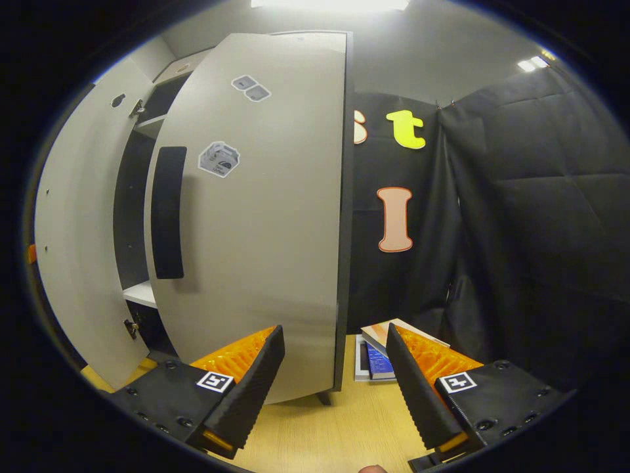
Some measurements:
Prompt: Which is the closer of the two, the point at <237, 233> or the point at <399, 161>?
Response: The point at <237, 233> is nearer the lens.

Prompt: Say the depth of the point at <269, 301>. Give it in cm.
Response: 26.0 centimeters.

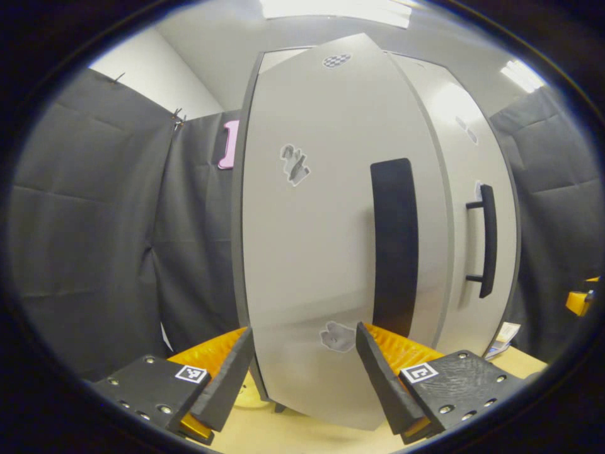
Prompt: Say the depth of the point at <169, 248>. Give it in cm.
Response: 76.5 centimeters.

